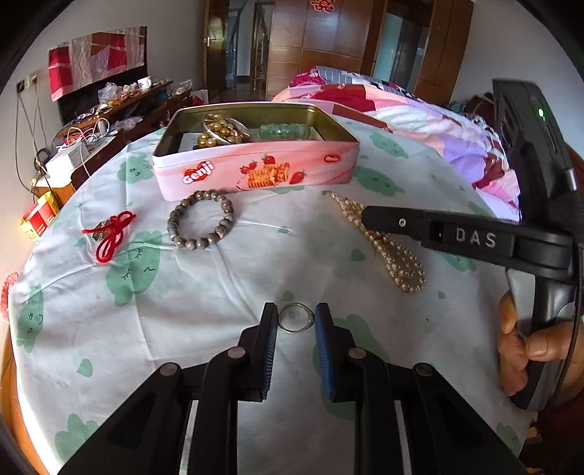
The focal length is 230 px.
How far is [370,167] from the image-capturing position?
253 millimetres

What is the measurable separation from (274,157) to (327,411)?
0.190m

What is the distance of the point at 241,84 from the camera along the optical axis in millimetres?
3124

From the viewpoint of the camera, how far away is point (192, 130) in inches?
10.24

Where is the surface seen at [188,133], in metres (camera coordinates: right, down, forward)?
(-0.148, -0.167, 0.257)

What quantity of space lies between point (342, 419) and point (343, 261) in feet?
0.348

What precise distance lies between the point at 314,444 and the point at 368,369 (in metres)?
0.058

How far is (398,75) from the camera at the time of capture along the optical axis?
2301 millimetres

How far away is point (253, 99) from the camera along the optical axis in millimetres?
2578

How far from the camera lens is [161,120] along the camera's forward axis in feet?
3.990

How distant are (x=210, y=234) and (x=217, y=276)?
3.3 cm

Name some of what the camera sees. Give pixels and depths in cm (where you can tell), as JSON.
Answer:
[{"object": "tablecloth", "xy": [219, 292], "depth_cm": 13.2}, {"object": "ring", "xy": [296, 318]}]

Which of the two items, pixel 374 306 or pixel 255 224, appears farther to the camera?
pixel 255 224

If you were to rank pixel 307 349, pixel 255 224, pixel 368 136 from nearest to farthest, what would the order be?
pixel 307 349, pixel 255 224, pixel 368 136

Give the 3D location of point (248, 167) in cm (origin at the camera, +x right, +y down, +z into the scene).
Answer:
(-4.0, -7.4, 18.2)

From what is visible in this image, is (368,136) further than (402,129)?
No

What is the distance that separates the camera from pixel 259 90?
2916 mm

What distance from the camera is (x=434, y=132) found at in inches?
20.53
